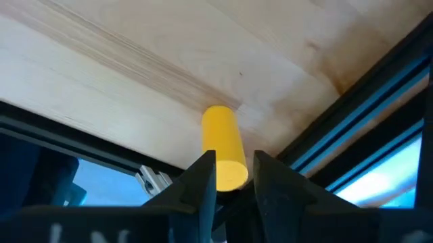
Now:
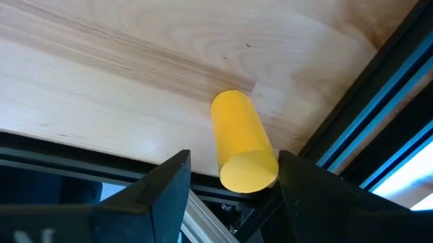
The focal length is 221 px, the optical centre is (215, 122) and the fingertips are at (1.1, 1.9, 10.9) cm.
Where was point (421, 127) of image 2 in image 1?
[368, 156]
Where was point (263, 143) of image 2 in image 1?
[239, 154]
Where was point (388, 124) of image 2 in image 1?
[341, 152]
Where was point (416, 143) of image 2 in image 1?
[365, 167]
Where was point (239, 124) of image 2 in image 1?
[223, 136]
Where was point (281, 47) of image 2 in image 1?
[267, 80]
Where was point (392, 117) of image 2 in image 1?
[344, 147]
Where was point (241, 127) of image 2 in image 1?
[224, 139]
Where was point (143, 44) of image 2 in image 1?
[153, 57]
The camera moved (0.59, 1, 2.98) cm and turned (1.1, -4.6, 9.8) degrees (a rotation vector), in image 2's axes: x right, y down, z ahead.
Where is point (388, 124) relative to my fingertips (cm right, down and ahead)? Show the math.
In image 1: (341, 152)
Lens distortion: small
Corrected for the turn = (341, 152) rotated by (-1.1, 4.6, -9.8) degrees = (370, 133)
Shift in x = 370 - 388 = -18 px
Pixels from centre = 370 - 215 = 155 px
Depth = (focal length * move right - pixels from centre * move ahead) / shift = (221 * 0.59 - 155 * 2.98) / (-18) = (130.39 - 461.9) / (-18) = -331.51 / (-18) = 18.4 cm
Right of the camera ~ 14.6 cm
Down from the camera ~ 0.2 cm
From the fingertips = (right, down, depth) - fingertips = (14.6, 0.2, 18.4) - (1.1, 1.9, 10.9) = (13.5, -1.7, 7.5) cm
Between the fingers? no
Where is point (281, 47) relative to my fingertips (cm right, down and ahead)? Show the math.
In image 1: (267, 80)
Lens distortion: small
Corrected for the turn = (267, 80) rotated by (-1.1, 4.6, -9.8) degrees = (278, 74)
Shift in y = 74 - 47 = 27 px
Pixels from centre = 74 - 122 = -48 px
Depth = (focal length * move down - pixels from centre * move ahead) / shift = (221 * 1 - (-48) * 2.98) / 27 = (221 - (-143.04)) / 27 = 364.04 / 27 = 13.5 cm
Right of the camera = (x - centre x) * depth / focal length = (281 - 215) * 13.5 / 221 = 4.0 cm
Down from the camera = (y - centre y) * depth / focal length = (47 - 122) * 13.5 / 221 = -4.6 cm
From the fingertips = (right, down, depth) - fingertips = (4.0, -4.6, 13.5) - (1.1, 1.9, 10.9) = (2.9, -6.5, 2.6) cm
Between the fingers? no
